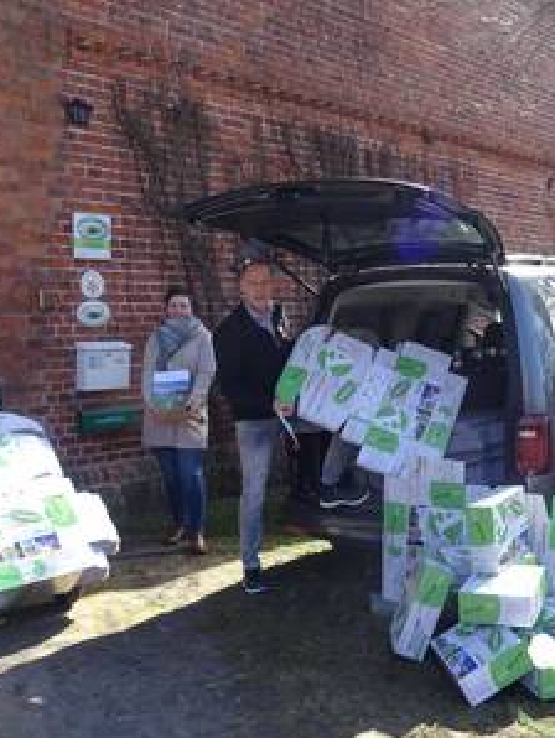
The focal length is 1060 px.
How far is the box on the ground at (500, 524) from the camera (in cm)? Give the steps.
Edge pixels: (496, 489), (496, 572)
True size ~ 36.6 cm
Apparent size = 572 - 489 = 83 px
Distance = focal length * true size / apparent size = 1060 * 36.6 / 83 = 467.4 cm
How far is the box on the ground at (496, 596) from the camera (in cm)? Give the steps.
Edge pixels: (457, 595), (545, 595)
True size ~ 36.9 cm
Apparent size = 545 - 457 = 88 px
Distance = focal length * true size / apparent size = 1060 * 36.9 / 88 = 444.5 cm
